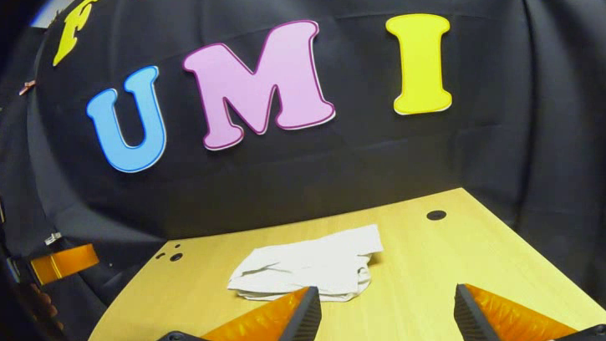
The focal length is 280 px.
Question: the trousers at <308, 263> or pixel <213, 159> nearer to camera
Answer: the trousers at <308, 263>

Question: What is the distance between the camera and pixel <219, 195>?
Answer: 31.9in

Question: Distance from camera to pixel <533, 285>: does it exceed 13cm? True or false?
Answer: true

